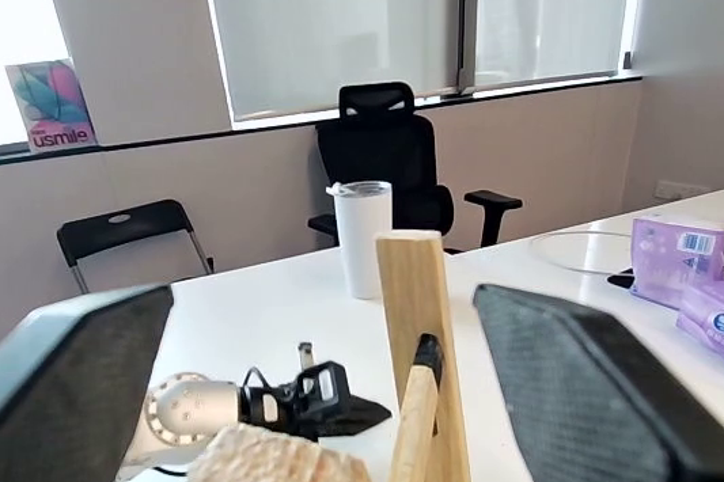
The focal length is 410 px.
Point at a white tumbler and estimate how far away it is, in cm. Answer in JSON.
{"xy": [363, 202], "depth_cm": 56.5}
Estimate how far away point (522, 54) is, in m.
1.904
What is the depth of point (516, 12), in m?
1.819
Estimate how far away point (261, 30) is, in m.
1.532
